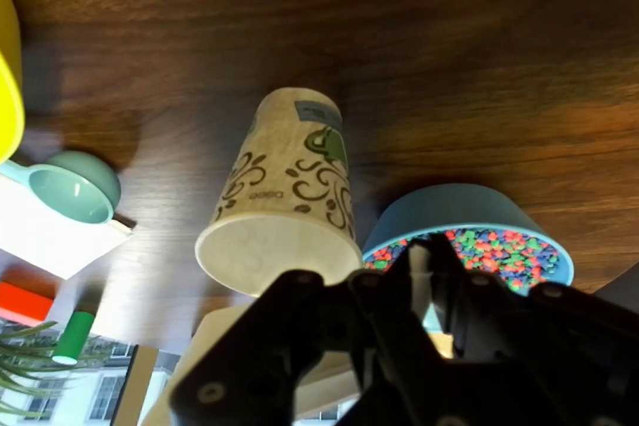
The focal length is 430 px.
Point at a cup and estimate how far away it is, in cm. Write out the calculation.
Location: (280, 229)
Edges: (219, 199), (348, 181)
Size in the image = sqrt((348 - 219)^2 + (199 - 181)^2) = 130 px
Real size ≈ 7.1 cm
Depth = focal length * real size / size in the image = 430 * 7.1 / 130 = 23.5 cm
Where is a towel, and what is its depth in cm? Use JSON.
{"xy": [58, 243], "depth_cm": 42.2}
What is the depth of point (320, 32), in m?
0.248
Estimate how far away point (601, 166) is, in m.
0.325
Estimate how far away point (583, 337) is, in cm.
10.9
